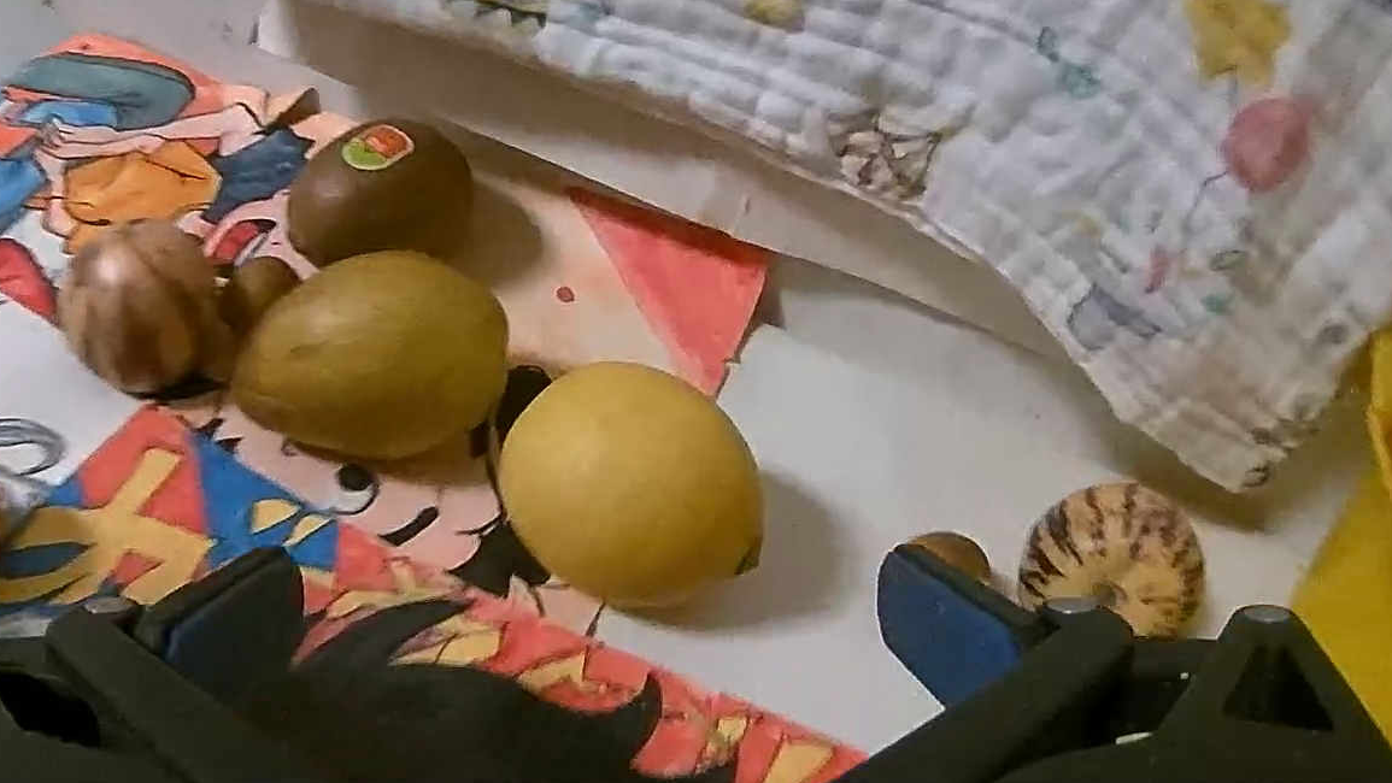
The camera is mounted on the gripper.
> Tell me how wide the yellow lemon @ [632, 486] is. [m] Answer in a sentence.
Width-wise, the yellow lemon @ [632, 486] comes in at 0.061m.
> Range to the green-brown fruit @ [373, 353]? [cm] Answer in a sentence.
In camera coordinates, the green-brown fruit @ [373, 353] has a depth of 21.3cm.
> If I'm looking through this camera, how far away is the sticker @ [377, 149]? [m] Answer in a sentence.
Relative to the camera, the sticker @ [377, 149] sits at a depth of 0.275m.
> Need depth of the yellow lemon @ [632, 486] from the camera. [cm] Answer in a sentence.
Seen from the camera, the yellow lemon @ [632, 486] lies at a depth of 19.4cm.
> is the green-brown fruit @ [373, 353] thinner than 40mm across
No
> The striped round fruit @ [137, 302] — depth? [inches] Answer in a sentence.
The striped round fruit @ [137, 302] has a depth from the camera of 8.8in.
